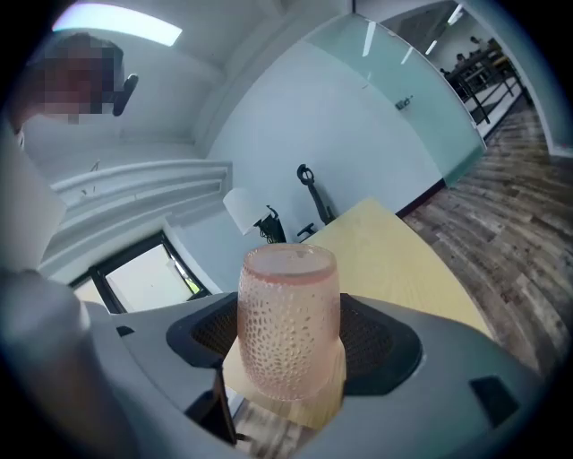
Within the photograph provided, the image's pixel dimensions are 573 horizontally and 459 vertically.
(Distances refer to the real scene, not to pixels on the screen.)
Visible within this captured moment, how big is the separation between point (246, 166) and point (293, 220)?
0.971 metres

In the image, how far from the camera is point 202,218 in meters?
1.561

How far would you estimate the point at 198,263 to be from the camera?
1.219m

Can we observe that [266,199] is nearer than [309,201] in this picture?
No

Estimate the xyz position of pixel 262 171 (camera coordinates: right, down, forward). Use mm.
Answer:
(-313, -731, 1642)

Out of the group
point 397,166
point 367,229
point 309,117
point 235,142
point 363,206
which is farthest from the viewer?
point 235,142

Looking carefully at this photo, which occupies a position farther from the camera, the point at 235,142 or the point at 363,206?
the point at 235,142

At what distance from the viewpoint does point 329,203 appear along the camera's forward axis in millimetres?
1503

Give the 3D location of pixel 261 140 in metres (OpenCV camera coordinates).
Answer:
(-0.314, -1.094, 1.487)

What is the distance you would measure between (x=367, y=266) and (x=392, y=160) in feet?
4.877

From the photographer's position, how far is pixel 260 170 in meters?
1.649

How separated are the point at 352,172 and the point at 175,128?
2843mm

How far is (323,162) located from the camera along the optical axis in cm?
135.5

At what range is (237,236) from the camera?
1.775 metres

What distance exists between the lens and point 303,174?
1253 mm

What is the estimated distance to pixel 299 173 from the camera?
1.154 m

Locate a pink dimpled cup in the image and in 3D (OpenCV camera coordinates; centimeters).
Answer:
[289, 318], at (0.1, 4.6, 6.3)

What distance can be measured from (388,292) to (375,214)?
0.249 meters
